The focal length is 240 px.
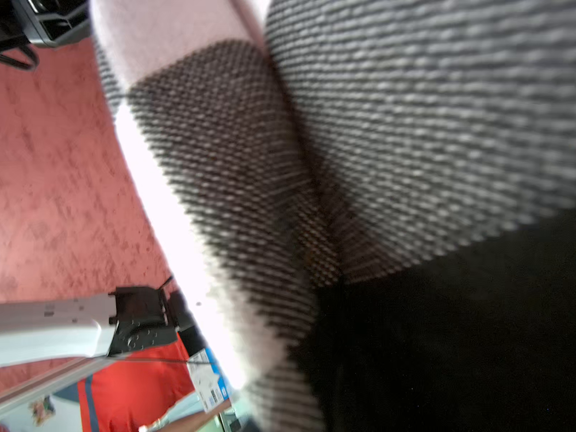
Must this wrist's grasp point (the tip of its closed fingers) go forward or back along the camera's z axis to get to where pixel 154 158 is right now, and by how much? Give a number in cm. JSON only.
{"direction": "back", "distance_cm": 3.7}

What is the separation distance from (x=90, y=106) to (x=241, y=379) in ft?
2.353

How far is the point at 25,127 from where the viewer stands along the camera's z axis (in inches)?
21.31

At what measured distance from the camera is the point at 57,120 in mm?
559

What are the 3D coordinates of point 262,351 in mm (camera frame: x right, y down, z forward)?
(-6, 32, 62)

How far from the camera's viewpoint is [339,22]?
0.151 feet

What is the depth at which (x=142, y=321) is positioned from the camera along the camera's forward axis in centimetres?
35.8

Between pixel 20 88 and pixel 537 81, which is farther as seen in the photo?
pixel 20 88

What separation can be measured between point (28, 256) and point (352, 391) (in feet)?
2.586

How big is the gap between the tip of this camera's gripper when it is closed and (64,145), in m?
0.716

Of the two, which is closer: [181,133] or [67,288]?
[181,133]

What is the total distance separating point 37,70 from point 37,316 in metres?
0.501

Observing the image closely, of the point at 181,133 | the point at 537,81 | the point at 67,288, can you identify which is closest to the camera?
the point at 537,81

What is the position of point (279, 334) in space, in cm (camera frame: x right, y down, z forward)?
(-0.2, 2.8, 6.2)

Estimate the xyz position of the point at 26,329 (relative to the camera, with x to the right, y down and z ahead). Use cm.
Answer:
(-28.8, 11.7, 29.2)

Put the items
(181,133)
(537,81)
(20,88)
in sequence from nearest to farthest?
(537,81)
(181,133)
(20,88)

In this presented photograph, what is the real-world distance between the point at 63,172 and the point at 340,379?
741 millimetres

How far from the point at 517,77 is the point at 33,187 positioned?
78.7 centimetres

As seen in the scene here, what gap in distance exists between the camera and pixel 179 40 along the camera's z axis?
56mm

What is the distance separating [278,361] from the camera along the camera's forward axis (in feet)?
0.202

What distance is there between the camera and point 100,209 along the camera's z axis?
626mm

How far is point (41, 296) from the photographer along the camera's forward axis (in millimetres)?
610

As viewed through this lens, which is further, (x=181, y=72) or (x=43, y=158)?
(x=43, y=158)

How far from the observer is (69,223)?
0.604 metres

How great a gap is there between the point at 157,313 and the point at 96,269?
394 millimetres

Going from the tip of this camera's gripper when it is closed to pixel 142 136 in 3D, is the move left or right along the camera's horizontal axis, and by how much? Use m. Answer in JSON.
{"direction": "left", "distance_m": 0.041}

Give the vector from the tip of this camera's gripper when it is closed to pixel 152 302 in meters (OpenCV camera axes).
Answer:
(-0.215, 0.074, 0.295)
